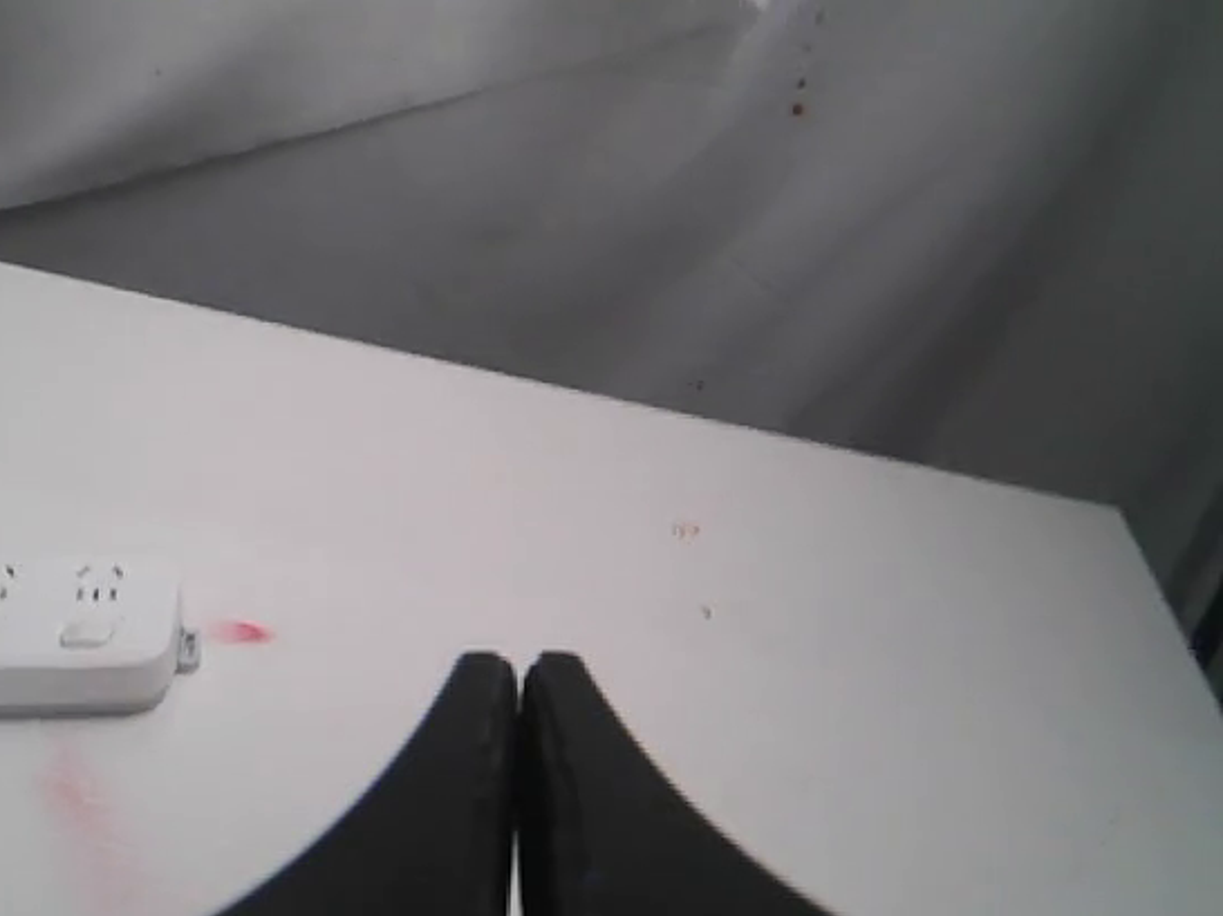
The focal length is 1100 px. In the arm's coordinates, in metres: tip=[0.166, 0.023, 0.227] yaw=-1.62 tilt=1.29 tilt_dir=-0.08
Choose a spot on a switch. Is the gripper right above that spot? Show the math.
Switch: pixel (90, 632)
Where the gripper would land: below the image
Gap right in the image ≈ -0.133 m
Gap up in the image ≈ 0.242 m
Image right, in the arm's axes = (cos(yaw), sin(yaw)) = (cos(-1.62), sin(-1.62)) = (-0.049, -0.999)
Image up, in the arm's axes = (-sin(yaw), cos(yaw)) = (0.999, -0.049)
Move = gap right × image right + gap up × image up = -0.133 × (-0.049, -0.999) + 0.242 × (0.999, -0.049) = (0.248, 0.121) m
Target = tip + move = (0.166, 0.023) + (0.248, 0.121) = (0.414, 0.144) m
Distance to move = √(0.248² + 0.121²) = 0.276 m
Lined up (within 0.02 m)? 0.276 ≥ 0.02, so no
